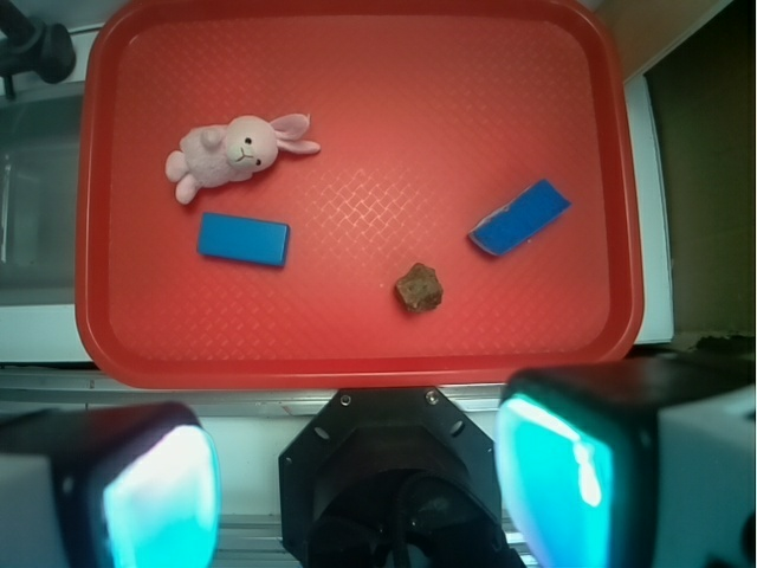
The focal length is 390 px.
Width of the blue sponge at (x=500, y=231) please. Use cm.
Approximately 3 cm.
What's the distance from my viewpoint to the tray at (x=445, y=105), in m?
Roughly 0.29 m from the viewpoint.
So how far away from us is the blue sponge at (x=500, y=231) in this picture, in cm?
The camera is 28 cm from the blue sponge at (x=500, y=231).
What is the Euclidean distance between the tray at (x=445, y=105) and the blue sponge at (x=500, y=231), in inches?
It comes to 4 in.
